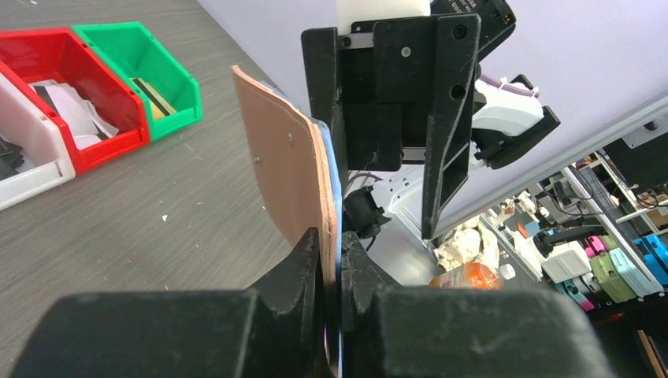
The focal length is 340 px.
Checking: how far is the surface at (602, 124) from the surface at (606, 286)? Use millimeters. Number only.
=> 4589
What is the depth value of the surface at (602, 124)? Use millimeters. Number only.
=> 731
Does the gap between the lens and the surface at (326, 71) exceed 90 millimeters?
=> yes
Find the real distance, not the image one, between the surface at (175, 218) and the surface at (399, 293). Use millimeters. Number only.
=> 539
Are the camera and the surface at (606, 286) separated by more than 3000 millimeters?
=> yes
